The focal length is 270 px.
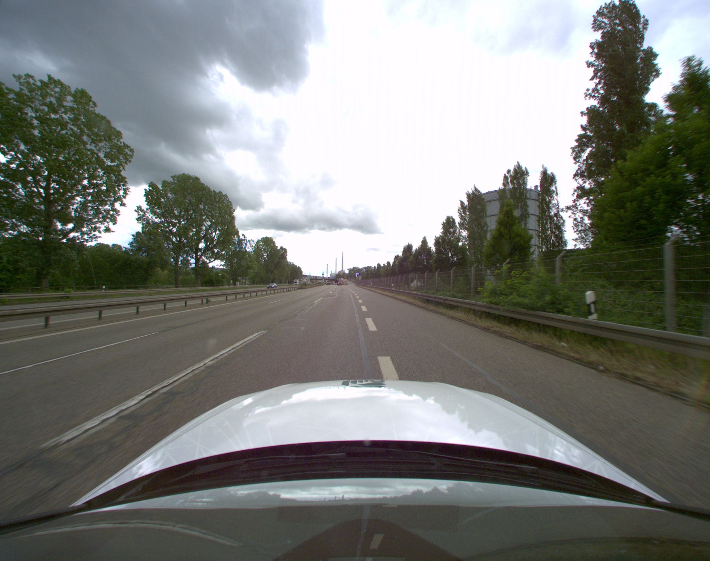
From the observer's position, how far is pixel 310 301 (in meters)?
21.8

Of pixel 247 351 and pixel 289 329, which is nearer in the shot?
pixel 247 351

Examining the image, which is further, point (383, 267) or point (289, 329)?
point (383, 267)

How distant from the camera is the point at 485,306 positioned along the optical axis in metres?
9.55

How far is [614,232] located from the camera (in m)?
7.41

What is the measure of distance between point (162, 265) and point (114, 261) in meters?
6.62

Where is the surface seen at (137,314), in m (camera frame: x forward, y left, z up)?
(13.53, 11.34, -1.79)

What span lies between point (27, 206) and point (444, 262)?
40.4m

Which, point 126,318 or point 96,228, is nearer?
point 126,318

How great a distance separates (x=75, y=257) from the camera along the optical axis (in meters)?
29.7

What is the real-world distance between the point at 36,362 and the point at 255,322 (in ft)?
18.4

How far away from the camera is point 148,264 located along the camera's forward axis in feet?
144

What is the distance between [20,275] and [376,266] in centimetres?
5896

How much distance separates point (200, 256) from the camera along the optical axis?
59.5 meters

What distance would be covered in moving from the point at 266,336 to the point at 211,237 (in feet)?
207

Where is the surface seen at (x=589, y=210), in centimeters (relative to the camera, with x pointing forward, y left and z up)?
(830, -718, 211)

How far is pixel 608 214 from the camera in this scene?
7.36m

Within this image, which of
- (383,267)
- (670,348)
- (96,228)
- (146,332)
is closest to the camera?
(670,348)

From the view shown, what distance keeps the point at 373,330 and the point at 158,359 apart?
5361 mm

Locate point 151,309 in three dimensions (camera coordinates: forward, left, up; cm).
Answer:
(1610, 1263, -183)

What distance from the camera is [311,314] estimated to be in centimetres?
1261

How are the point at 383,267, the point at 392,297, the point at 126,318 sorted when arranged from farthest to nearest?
the point at 383,267 → the point at 392,297 → the point at 126,318

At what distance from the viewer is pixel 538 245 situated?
1175 inches
